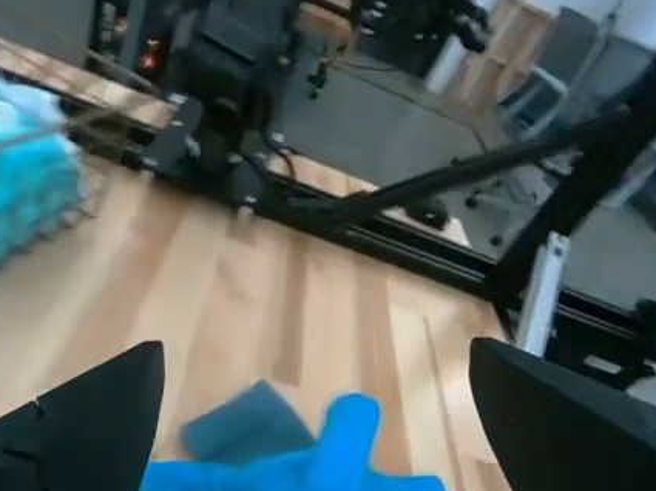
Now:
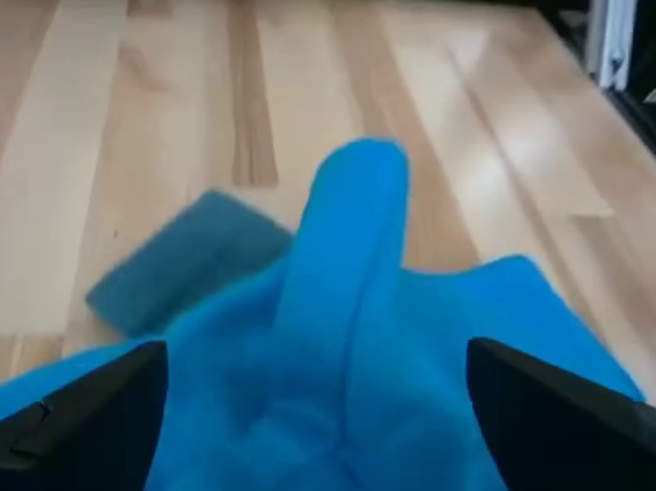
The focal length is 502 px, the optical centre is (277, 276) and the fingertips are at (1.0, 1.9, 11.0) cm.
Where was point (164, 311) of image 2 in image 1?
[223, 450]
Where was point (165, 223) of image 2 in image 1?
[232, 396]
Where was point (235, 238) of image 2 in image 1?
[270, 417]
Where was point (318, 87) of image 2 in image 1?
[337, 322]
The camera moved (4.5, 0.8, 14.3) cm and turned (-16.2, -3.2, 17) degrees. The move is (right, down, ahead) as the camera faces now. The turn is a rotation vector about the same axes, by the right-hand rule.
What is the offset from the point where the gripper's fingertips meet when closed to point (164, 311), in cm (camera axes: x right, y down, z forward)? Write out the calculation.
Match in image 1: (223, 450)
Lens distortion: small
Corrected for the turn = (223, 450) rotated by (16.2, 3.2, -17) degrees = (283, 307)
Disparity in x = 283 − 164 = 119 px
Pixels from centre = 283 − 277 = 6 px
Depth = (focal length × move right − pixels from centre × move ahead) / disparity = (502 × 4.5 − 6 × 14.3) / 119 = (2259 − 85.8) / 119 = 2173.2 / 119 = 18.3 cm
Right of the camera = (x − centre x) × depth / focal length = (164 − 277) × 18.3 / 502 = -4.1 cm
Down from the camera = (y − centre y) × depth / focal length = (311 − 276) × 18.3 / 502 = 1.3 cm
Offset = (right, down, depth) − fingertips = (-4.1, 1.3, 18.3) − (1.0, 1.9, 11.0) = (-5.1, -0.6, 7.3) cm
Between the fingers? no
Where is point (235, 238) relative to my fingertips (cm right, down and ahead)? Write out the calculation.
Match in image 1: (270, 417)
Lens distortion: small
Corrected for the turn = (270, 417) rotated by (16.2, 3.2, -17) degrees = (317, 266)
Disparity in x = 317 − 235 = 82 px
Pixels from centre = 317 − 277 = 40 px
Depth = (focal length × move right − pixels from centre × move ahead) / disparity = (502 × 4.5 − 40 × 14.3) / 82 = (2259 − 572) / 82 = 1687 / 82 = 20.6 cm
Right of the camera = (x − centre x) × depth / focal length = (235 − 277) × 20.6 / 502 = -1.7 cm
Down from the camera = (y − centre y) × depth / focal length = (238 − 276) × 20.6 / 502 = -1.6 cm
Offset = (right, down, depth) − fingertips = (-1.7, -1.6, 20.6) − (1.0, 1.9, 11.0) = (-2.7, -3.5, 9.6) cm
Between the fingers? no
